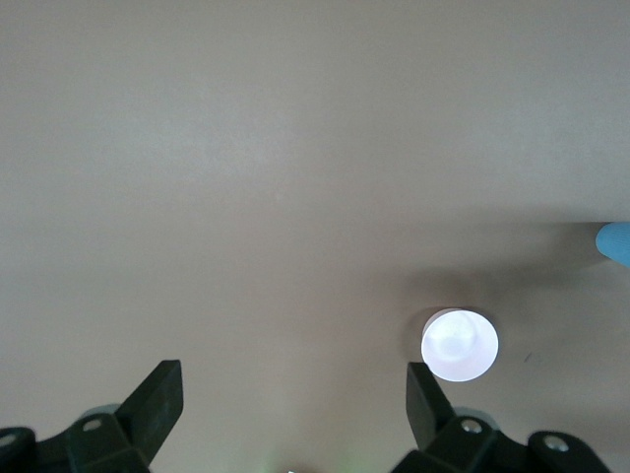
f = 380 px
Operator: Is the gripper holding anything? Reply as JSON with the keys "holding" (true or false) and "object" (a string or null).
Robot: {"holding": false, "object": null}
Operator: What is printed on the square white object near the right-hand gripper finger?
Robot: The white object near that finger is round, not square, and no print is visible on it.
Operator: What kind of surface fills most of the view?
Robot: A plain, smooth greyish-beige surface
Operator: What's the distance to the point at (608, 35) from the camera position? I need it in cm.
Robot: about 54.7 centimeters
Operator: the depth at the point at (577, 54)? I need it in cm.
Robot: about 55.4 centimeters
